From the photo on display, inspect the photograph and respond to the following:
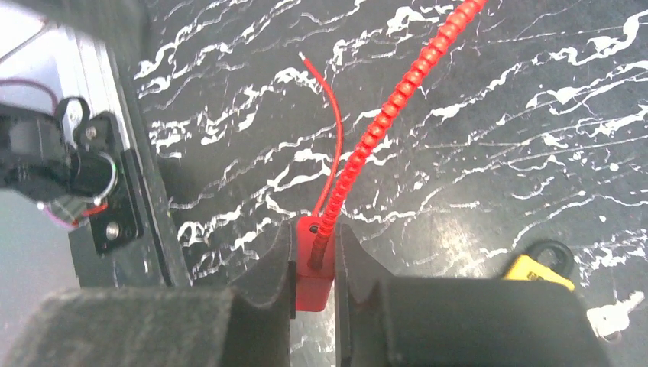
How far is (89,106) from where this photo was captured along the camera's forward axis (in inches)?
19.03

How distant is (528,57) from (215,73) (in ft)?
1.20

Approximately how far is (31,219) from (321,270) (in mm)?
545

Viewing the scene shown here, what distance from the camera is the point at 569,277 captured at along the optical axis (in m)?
0.29

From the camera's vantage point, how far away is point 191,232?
40.1 cm

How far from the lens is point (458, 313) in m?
0.03

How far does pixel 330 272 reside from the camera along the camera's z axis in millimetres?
130

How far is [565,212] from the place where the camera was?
301mm

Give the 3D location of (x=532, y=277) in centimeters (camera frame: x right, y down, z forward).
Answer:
(17.4, 7.6, 27.5)

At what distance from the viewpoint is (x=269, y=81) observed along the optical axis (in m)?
0.41

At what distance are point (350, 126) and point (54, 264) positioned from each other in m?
0.44

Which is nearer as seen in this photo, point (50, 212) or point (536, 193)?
point (536, 193)

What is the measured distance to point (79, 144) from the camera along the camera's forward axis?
1.517 ft

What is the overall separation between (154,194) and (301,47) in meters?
0.26

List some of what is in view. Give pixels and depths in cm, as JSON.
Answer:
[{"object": "red seal", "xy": [315, 287], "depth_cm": 13.3}]

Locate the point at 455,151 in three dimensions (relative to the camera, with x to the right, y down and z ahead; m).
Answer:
(0.134, -0.037, 0.336)

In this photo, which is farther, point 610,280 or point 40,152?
point 40,152

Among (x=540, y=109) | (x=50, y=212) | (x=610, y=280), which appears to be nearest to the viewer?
(x=610, y=280)
